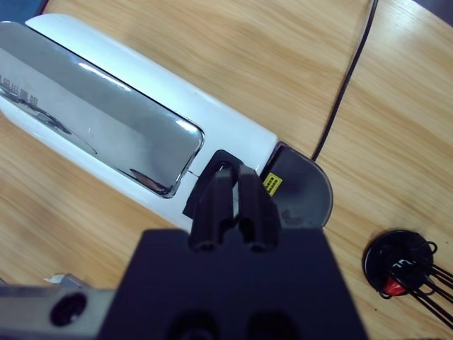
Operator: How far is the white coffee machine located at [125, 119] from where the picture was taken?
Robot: 13.0 cm.
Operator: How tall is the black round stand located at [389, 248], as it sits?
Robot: 1.6 cm.
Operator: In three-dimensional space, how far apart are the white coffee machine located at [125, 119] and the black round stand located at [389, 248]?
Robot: 40.1 cm.
